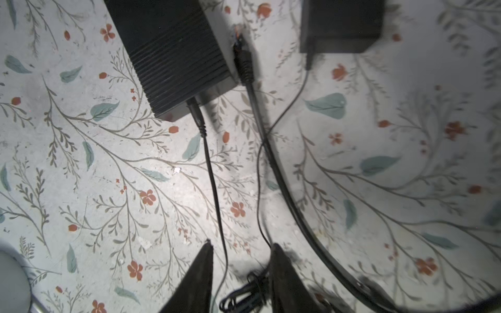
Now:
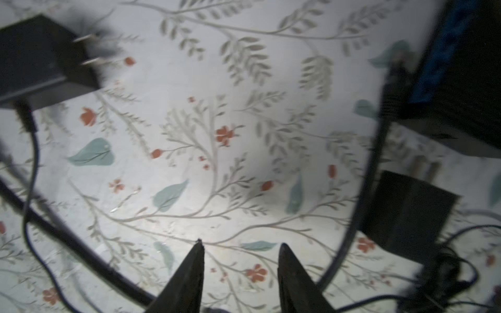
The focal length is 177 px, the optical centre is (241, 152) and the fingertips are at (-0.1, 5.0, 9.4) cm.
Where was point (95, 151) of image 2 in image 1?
[331, 103]
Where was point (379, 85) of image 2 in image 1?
out of view
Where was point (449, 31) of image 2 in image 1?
out of view
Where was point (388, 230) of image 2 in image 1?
out of view
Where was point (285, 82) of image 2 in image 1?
out of view
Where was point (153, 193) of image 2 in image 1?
[364, 157]
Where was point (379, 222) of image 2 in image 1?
out of view
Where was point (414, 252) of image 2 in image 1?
out of view
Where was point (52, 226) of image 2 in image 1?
[272, 152]
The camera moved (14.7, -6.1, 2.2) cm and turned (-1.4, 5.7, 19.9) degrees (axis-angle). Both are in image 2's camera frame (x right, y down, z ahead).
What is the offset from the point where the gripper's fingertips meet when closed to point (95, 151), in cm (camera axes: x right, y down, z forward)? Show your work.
Match in image 1: (331, 103)
Lens distortion: small
Without the rotation = (331, 103) rotated by (1.4, -5.7, -19.9) degrees = (289, 76)
Parallax in x = 289 - 95 = 194 px
Pixels from centre = 289 - 241 = 48 px
Depth = (focal length * move right - pixels from centre * move ahead) / parallax = (177 * 14.7 - 48 * 2.2) / 194 = (2601.9 - 105.6) / 194 = 2496.3 / 194 = 12.9 cm
Right of the camera = (x - centre x) * depth / focal length = (95 - 241) * 12.9 / 177 = -10.6 cm
Down from the camera = (y - centre y) * depth / focal length = (151 - 152) * 12.9 / 177 = -0.1 cm
Offset = (right, down, depth) - fingertips = (-10.6, -0.1, 12.9) - (-0.1, 5.0, 9.4) = (-10.5, -5.1, 3.5) cm
If I closed now, would that point be between the fingertips? no
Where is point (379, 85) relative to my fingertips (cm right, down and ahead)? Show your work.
Match in image 1: out of view, so can't triangulate
Estimated depth: about 12.7 cm
Right of the camera: about 10.0 cm
Down from the camera: about -4.6 cm
Offset = (right, down, depth) - fingertips = (10.0, -4.6, 12.7) - (-0.1, 5.0, 9.4) = (10.1, -9.6, 3.3) cm
If I closed now, would that point be between the fingertips? no
